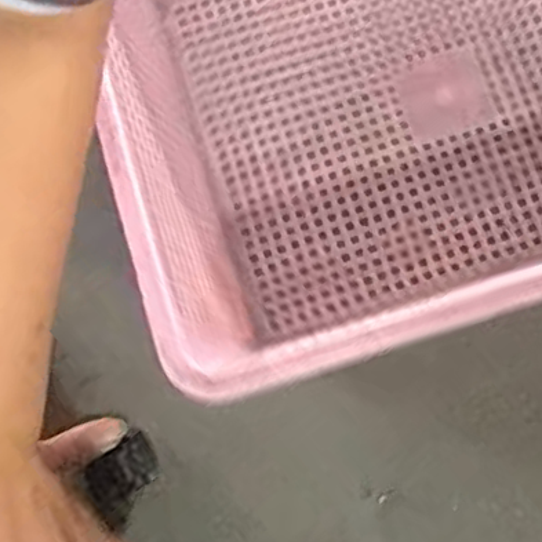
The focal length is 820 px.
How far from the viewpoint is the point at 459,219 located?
1.619ft

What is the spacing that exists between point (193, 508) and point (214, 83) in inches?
10.30

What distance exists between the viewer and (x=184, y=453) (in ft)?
1.589

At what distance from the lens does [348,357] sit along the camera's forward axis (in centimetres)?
36.9

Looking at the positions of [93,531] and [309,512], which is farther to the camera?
[309,512]

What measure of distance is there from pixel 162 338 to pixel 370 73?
0.244m

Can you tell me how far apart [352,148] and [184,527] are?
0.246 meters

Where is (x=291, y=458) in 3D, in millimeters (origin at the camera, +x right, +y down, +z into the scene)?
(13, 108, 478)

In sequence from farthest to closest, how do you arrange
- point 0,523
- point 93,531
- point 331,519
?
point 331,519
point 93,531
point 0,523

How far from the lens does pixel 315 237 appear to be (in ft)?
1.645

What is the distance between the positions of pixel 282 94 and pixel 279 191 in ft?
0.211

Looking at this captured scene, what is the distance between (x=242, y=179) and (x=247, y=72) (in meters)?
0.073

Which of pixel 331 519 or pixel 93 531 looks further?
pixel 331 519

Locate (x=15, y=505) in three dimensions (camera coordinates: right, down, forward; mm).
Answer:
(-110, 102, 374)

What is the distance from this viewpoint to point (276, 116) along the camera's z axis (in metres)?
0.521

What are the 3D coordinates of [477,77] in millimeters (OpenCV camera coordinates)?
(133, -124, 515)

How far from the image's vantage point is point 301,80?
52.5 centimetres

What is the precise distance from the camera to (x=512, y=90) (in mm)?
511

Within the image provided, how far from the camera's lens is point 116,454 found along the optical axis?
1.599 feet

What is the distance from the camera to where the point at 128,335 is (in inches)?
19.49

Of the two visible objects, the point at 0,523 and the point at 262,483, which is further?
the point at 262,483

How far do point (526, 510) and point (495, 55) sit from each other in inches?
11.11

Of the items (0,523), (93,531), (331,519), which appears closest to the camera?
(0,523)
